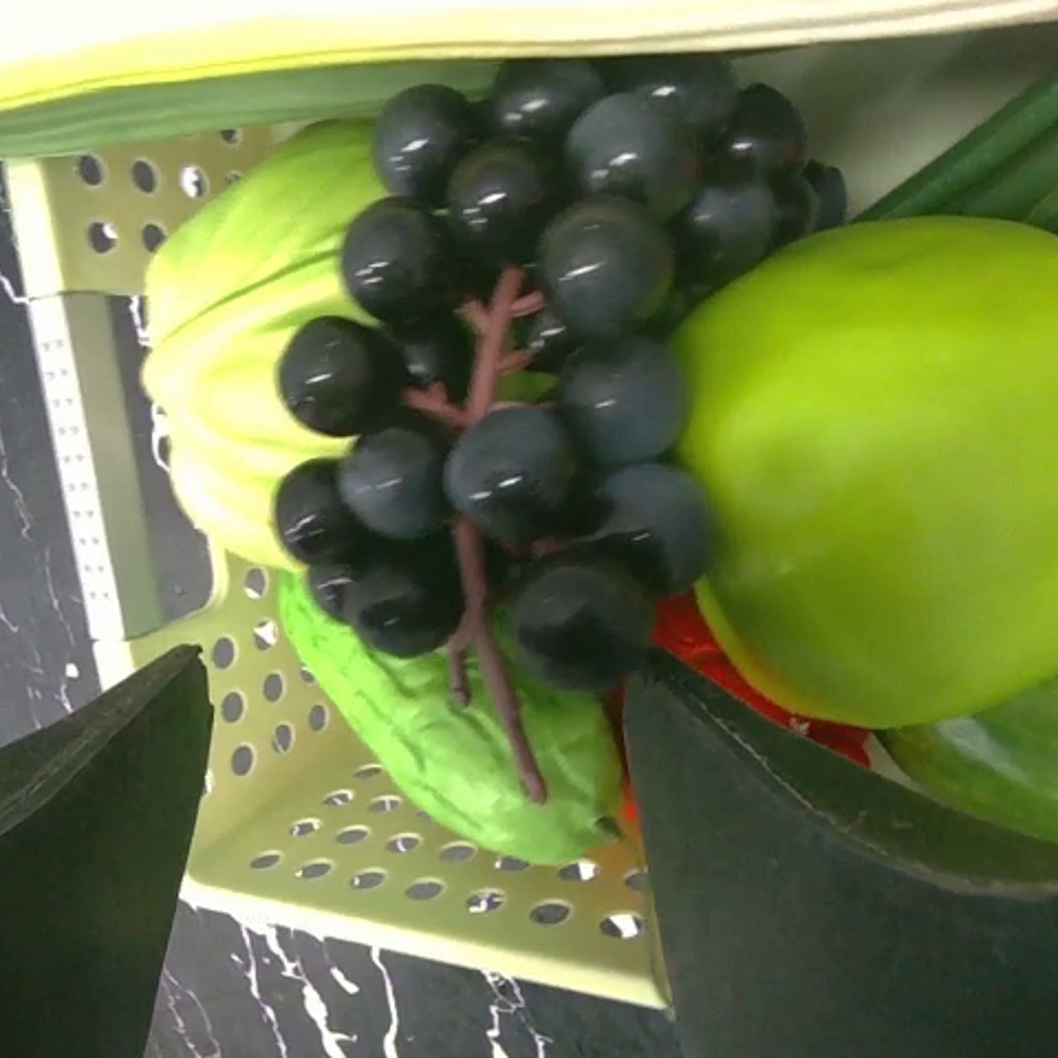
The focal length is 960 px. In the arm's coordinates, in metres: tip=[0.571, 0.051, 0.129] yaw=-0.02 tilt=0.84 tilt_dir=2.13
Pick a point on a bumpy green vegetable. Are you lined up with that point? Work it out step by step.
Bumpy green vegetable: pixel (435, 739)
Going straight down, the gripper lands at: (414, 661)
Gap right in the picture ≈ -0.012 m (as if seen from straight overhead; perspective puts the point's pixel right of the landing spot)
Gap up in the picture ≈ -0.026 m
Picture right, in the arm's axes = (cos(yaw), sin(yaw)) = (cos(-0.02), sin(-0.02)) = (1.000, -0.020)
Picture up, in the arm's axes = (-sin(yaw), cos(yaw)) = (0.020, 1.000)
Move = gap right * picture right + gap up * picture up = -0.012 * (1.000, -0.020) + (-0.026) * (0.020, 1.000) = (-0.013, -0.026) m
Target = tip + move = (0.571, 0.051) + (-0.013, -0.026) = (0.558, 0.025) m
Distance to move = sqrt((-0.013)^2 + (-0.026)^2) = 0.029 m
Lined up (within 0.02 m)? 0.029 >= 0.02, so no
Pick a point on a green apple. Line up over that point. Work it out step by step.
Green apple: pixel (948, 457)
Going straight down, the gripper lands at: (414, 661)
Gap right in the picture ≈ 0.069 m
Gap up in the picture ≈ 0.034 m
Picture right, in the arm's axes = (cos(yaw), sin(yaw)) = (cos(-0.02), sin(-0.02)) = (1.000, -0.020)
Picture up, in the arm's axes = (-sin(yaw), cos(yaw)) = (0.020, 1.000)
Move = gap right * picture right + gap up * picture up = 0.069 * (1.000, -0.020) + 0.034 * (0.020, 1.000) = (0.070, 0.033) m
Target = tip + move = (0.571, 0.051) + (0.070, 0.033) = (0.641, 0.084) m
Distance to move = sqrt(0.070^2 + 0.033^2) = 0.077 m
Lined up before the move (within 0.02 m)? 0.077 >= 0.02, so no
